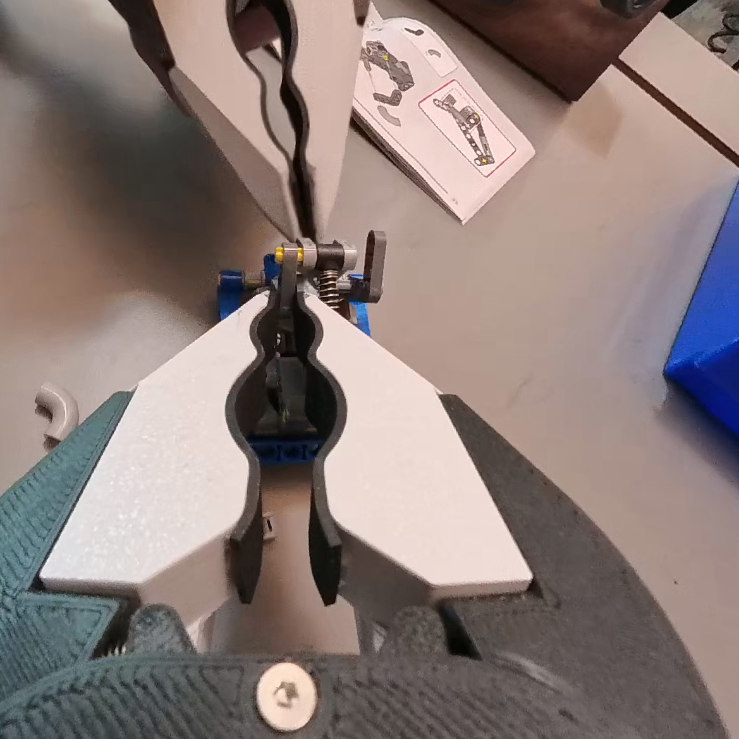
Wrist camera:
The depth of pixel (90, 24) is 22.3 centimetres.
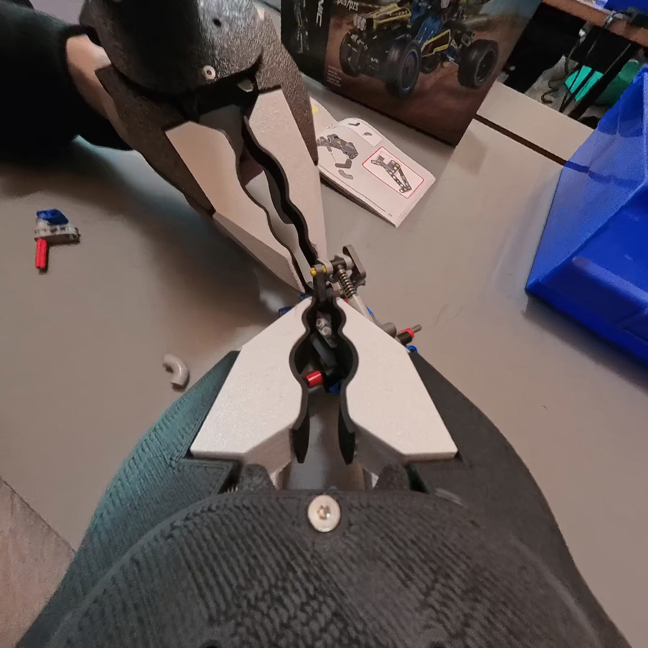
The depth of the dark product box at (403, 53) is 29.3 centimetres.
